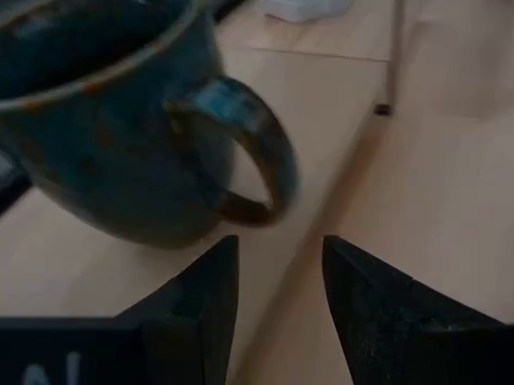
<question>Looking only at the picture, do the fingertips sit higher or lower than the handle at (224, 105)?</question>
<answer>lower</answer>
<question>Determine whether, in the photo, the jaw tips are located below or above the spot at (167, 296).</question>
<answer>above</answer>
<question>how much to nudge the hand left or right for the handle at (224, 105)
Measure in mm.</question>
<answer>19 millimeters left</answer>
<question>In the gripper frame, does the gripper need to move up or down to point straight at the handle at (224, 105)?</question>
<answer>up</answer>
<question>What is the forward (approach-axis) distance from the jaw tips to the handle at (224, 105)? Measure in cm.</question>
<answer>~0.7 centimeters</answer>
